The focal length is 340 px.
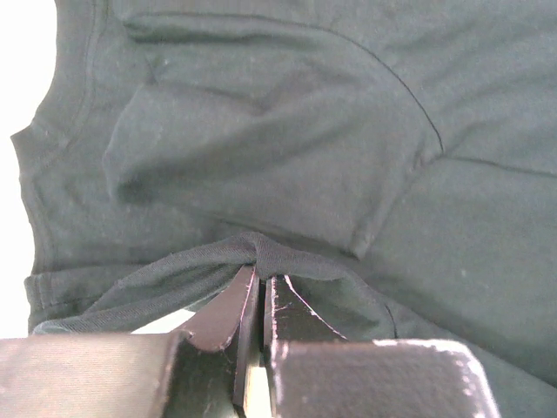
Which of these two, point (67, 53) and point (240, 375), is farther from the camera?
point (67, 53)

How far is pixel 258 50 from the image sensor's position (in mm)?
213

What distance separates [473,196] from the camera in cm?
22.1

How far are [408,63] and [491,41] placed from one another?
0.168 ft

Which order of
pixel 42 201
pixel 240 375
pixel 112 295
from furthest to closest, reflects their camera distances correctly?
pixel 42 201 > pixel 112 295 > pixel 240 375

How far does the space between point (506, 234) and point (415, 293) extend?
0.072 m

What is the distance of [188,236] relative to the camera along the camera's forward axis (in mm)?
234

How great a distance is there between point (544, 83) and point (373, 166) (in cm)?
11.6

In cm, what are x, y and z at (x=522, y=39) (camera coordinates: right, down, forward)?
(14.6, -10.5, 20.6)

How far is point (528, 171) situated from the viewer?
0.217 meters

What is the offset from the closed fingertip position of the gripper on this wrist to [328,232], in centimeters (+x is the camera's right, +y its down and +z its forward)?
(3.8, -1.0, 8.0)

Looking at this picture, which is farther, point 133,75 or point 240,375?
point 133,75

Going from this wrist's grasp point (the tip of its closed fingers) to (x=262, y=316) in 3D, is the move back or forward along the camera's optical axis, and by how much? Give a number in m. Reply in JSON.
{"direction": "back", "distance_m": 0.055}

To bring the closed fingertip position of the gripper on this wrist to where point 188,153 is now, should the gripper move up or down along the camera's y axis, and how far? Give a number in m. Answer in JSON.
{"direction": "up", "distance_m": 0.061}

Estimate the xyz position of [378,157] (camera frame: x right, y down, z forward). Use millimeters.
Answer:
(61, -35, 220)

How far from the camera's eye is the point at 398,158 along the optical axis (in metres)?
0.219

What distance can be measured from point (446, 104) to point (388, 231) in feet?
0.290

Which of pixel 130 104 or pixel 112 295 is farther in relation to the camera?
pixel 130 104

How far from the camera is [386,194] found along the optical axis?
223 mm

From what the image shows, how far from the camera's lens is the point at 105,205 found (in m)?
0.233

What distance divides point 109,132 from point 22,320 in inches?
6.13

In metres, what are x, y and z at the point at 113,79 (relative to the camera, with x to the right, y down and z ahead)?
(-0.112, -0.086, 0.220)

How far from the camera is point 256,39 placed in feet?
0.697

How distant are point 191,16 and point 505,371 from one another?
312 millimetres

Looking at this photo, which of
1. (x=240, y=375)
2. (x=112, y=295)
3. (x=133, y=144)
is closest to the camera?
(x=240, y=375)

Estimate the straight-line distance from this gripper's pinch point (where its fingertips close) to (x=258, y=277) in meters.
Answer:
0.029

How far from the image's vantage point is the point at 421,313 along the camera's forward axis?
0.768 ft
